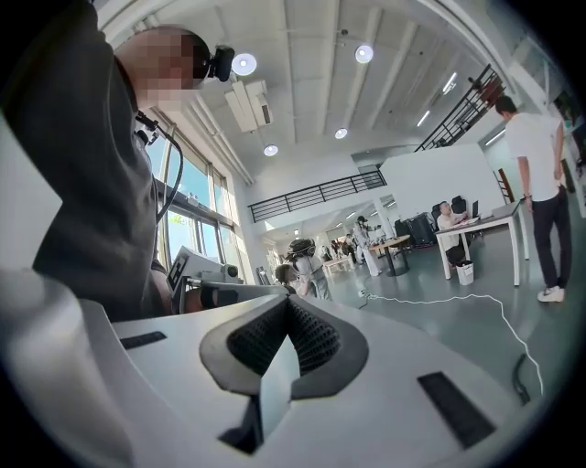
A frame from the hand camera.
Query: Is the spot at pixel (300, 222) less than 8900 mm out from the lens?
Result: yep
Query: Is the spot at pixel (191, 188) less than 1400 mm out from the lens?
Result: nope
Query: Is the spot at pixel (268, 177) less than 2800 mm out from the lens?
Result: nope
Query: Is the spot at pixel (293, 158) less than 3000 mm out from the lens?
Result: nope
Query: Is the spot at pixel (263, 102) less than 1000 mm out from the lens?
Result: nope
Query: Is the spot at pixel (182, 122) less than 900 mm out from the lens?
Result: nope
